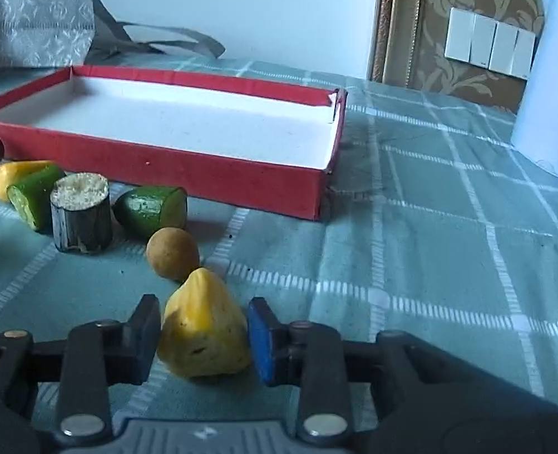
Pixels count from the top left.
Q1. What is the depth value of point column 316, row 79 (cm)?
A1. 58.0

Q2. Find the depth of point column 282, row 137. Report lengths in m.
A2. 0.370

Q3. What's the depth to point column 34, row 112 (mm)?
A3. 366

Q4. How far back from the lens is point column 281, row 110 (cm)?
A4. 41.1

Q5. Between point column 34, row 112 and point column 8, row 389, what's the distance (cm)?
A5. 39.9

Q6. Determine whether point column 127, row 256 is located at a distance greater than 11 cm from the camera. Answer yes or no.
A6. yes

